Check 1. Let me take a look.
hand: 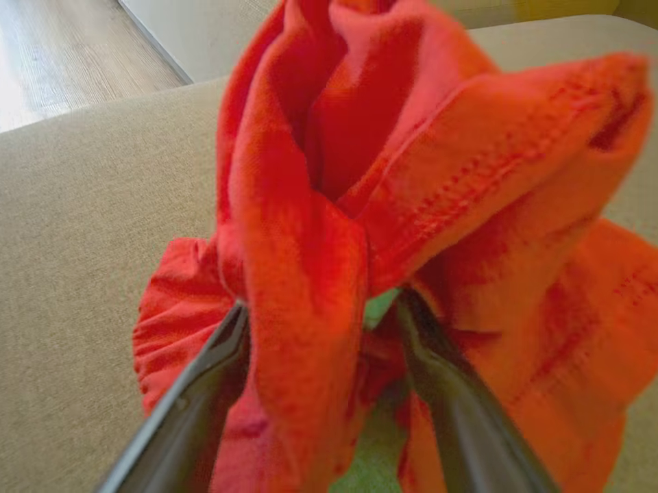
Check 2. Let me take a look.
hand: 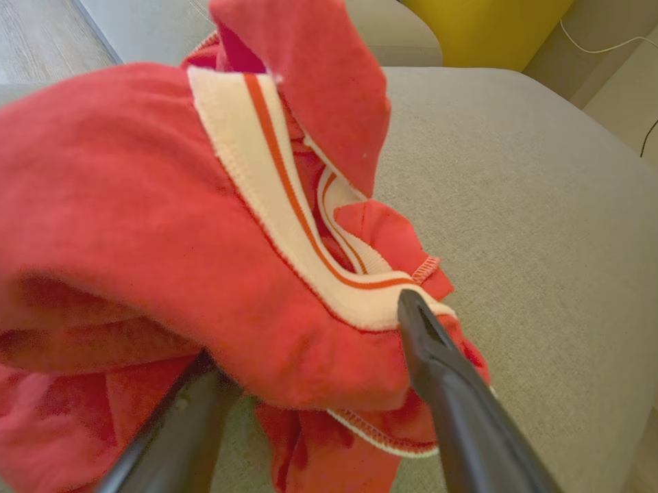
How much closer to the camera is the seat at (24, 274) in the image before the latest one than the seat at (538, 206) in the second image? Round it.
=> 6 inches
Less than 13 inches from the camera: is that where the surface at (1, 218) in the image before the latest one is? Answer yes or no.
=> yes
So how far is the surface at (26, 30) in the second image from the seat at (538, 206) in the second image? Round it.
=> 50 inches
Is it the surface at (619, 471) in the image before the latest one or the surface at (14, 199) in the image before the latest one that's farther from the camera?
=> the surface at (14, 199) in the image before the latest one
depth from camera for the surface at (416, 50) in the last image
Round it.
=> 23 inches
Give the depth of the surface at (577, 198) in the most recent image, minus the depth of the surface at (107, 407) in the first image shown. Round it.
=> 9 inches
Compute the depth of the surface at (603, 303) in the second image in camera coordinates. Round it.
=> 10 inches
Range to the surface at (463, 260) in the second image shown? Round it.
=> 10 inches
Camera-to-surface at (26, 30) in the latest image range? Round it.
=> 34 inches
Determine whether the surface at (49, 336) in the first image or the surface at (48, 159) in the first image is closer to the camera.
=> the surface at (49, 336) in the first image
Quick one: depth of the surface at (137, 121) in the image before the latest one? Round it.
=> 9 inches
